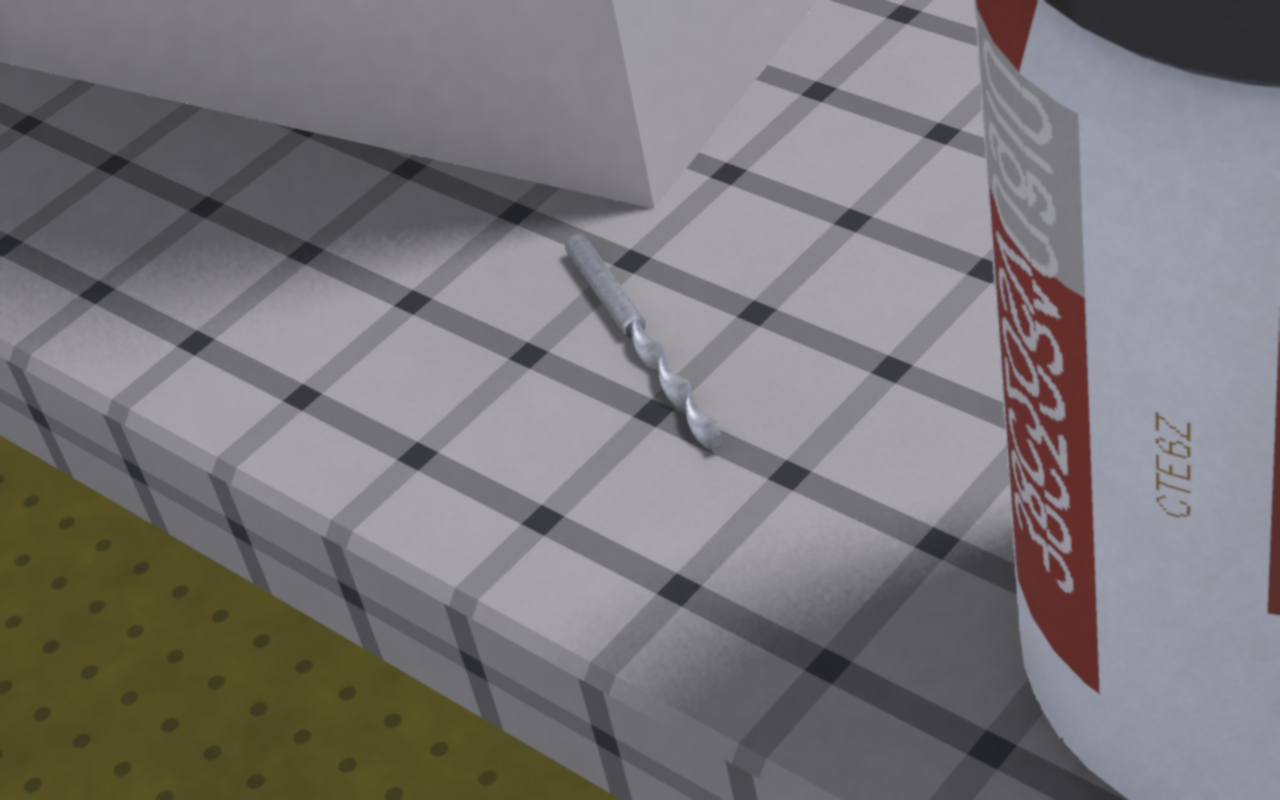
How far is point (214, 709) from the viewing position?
1.517 metres

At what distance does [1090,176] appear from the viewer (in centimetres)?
20.9

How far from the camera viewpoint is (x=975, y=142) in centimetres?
37.4

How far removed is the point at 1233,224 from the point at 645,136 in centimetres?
17.6

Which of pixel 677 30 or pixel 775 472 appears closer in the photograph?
pixel 775 472

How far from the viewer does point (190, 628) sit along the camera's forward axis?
1575 mm

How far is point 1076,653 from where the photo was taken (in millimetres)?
261

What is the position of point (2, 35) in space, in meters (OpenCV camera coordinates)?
(-0.122, -0.070, 0.435)

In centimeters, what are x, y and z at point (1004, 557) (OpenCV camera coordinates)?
(4.9, 2.1, 30.8)

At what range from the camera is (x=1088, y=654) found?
258 mm

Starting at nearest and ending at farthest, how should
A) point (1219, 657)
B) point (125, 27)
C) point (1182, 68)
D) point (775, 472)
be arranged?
point (1182, 68), point (1219, 657), point (775, 472), point (125, 27)

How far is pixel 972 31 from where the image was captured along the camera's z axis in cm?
39.7

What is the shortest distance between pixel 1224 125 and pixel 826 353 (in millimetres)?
149

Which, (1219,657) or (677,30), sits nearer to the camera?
(1219,657)

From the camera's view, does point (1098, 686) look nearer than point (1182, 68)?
No

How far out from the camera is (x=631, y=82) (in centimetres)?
35.9

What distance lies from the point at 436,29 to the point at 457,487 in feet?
0.271

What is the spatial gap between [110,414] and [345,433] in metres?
0.042

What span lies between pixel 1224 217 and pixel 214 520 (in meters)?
0.202

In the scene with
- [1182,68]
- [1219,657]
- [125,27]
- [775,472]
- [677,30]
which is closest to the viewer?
[1182,68]

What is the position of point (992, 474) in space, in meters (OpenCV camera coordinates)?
(0.050, 0.010, 0.320)

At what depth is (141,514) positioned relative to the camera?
1.252 ft
